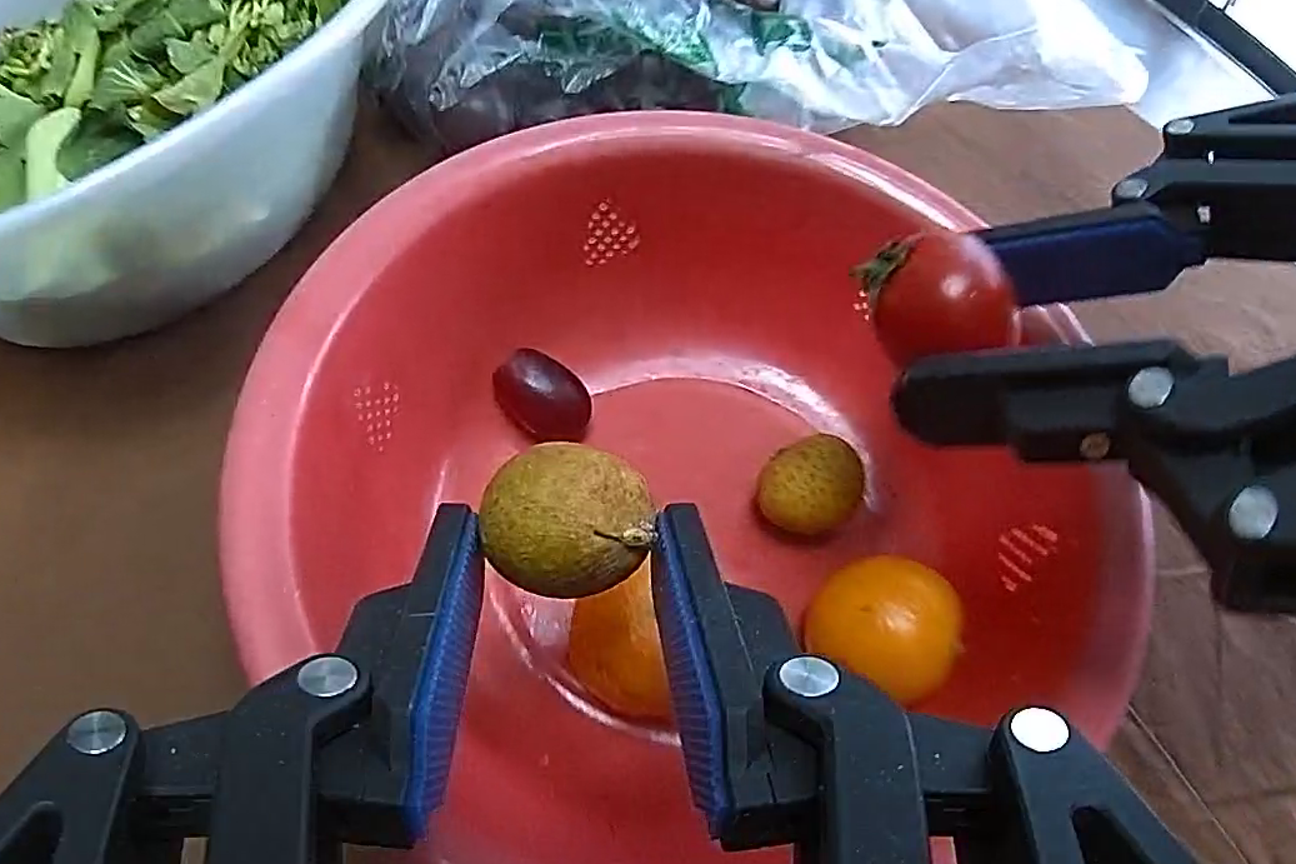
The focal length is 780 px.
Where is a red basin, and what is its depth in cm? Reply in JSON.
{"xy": [365, 484], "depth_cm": 16.4}
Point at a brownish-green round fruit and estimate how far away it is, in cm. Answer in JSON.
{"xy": [568, 522], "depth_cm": 11.1}
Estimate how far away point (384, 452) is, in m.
0.173
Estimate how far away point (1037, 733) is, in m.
0.063
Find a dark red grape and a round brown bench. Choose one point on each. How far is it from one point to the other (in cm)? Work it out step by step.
Dark red grape: at (543, 393), depth ≈ 19.8 cm
Round brown bench: at (3, 484), depth ≈ 19.1 cm
Gap in the image plane ≈ 17.2 cm
Depth gap = 19.8 - 19.1 = 0.7 cm
Straight-line distance = sqrt(gap in the image plane^2 + depth gap^2) = sqrt(17.2^2 + 0.7^2) = 17.2 cm
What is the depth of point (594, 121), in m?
0.198
